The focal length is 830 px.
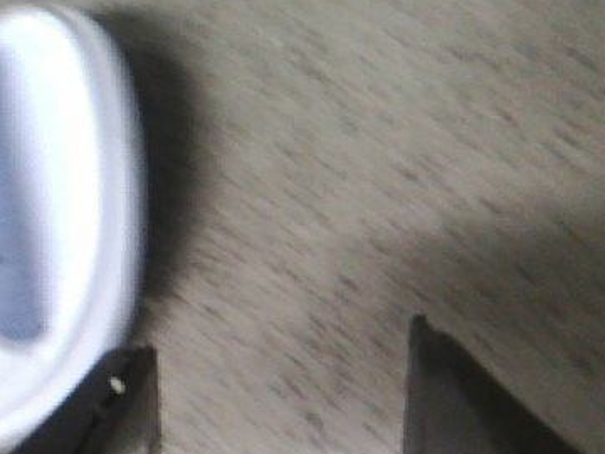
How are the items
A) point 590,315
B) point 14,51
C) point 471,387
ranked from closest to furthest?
point 471,387, point 590,315, point 14,51

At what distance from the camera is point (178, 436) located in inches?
8.19

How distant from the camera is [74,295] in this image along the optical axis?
0.191 metres

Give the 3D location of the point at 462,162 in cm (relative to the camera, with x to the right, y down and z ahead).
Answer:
(3.7, -1.5, 19.0)

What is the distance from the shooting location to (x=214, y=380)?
0.206 metres

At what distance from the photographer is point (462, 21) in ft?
0.636

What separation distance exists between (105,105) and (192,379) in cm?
7.1

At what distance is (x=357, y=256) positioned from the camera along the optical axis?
0.197 metres

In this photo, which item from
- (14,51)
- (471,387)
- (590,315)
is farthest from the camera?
(14,51)

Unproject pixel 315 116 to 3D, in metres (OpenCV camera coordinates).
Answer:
(0.003, -0.027, 0.204)

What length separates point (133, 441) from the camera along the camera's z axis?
0.330ft

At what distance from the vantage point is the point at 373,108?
0.199 m

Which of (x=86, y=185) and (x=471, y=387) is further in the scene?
(x=86, y=185)

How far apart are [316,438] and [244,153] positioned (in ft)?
0.233

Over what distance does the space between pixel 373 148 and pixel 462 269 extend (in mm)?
35

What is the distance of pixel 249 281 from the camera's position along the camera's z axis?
20.6 centimetres

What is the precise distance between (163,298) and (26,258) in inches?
1.41

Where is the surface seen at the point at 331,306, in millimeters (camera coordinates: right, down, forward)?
(7, 19, 198)

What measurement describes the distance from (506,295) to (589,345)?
1.9cm

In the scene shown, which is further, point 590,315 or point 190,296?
point 190,296

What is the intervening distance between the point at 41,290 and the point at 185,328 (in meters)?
0.037

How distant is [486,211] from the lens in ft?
0.616

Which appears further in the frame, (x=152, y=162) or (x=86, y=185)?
(x=152, y=162)
